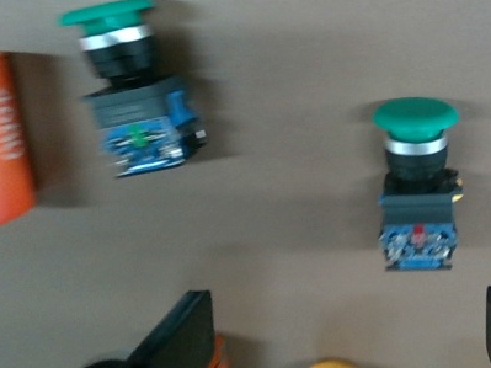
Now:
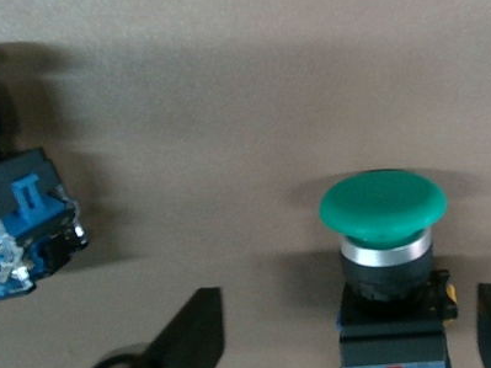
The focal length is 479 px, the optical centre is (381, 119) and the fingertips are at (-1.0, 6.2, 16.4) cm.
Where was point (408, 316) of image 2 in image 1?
[429, 191]
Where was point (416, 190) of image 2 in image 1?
[438, 107]
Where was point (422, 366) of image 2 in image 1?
[438, 226]
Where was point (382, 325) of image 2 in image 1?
[411, 197]
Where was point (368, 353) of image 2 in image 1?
[401, 216]
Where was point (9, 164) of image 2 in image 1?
[165, 81]
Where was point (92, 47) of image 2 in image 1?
[216, 5]
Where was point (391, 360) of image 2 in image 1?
[417, 221]
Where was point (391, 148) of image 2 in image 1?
[421, 82]
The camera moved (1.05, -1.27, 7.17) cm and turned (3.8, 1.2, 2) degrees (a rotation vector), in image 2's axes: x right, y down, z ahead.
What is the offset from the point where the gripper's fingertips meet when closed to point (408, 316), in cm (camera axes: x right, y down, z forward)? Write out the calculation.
Same point in image 1: (429, 191)
Lens distortion: small
Without the rotation = (429, 191) rotated by (-3.8, -1.2, -2) degrees = (422, 222)
Parallax in y = 222 - 316 = -94 px
Pixels from centre = 222 - 119 = 103 px
Depth = (focal length × move down - pixels from centre × move ahead) / parallax = (479 × (-1.27) - 103 × 7.17) / (-94) = (-608.33 - 738.51) / (-94) = -1346.84 / (-94) = 14.3 cm
Right of the camera = (x - centre x) × depth / focal length = (408 - 381) × 14.3 / 479 = 0.8 cm
Down from the camera = (y - centre y) × depth / focal length = (316 - 119) × 14.3 / 479 = 5.9 cm
Offset = (right, down, depth) - fingertips = (0.8, 5.9, 14.3) - (-1.0, 6.2, 16.4) = (1.8, -0.3, -2.1) cm
Would closing now pinch that exact spot? yes
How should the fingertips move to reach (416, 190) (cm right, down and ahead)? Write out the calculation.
Same point in image 1: (438, 107)
Lens distortion: small
Without the rotation = (438, 107) rotated by (-3.8, -1.2, -2) degrees = (428, 137)
Parallax in y = 137 - 190 = -53 px
Pixels from centre = 137 - 119 = 18 px
Depth = (focal length × move down - pixels from centre × move ahead) / parallax = (479 × (-1.27) - 18 × 7.17) / (-53) = (-608.33 - 129.06) / (-53) = -737.39 / (-53) = 13.9 cm
Right of the camera = (x - centre x) × depth / focal length = (416 - 381) × 13.9 / 479 = 1.0 cm
Down from the camera = (y - centre y) × depth / focal length = (190 - 119) × 13.9 / 479 = 2.1 cm
Offset = (right, down, depth) - fingertips = (1.0, 2.1, 13.9) - (-1.0, 6.2, 16.4) = (2.0, -4.1, -2.5) cm
Would closing now pinch that exact spot? no
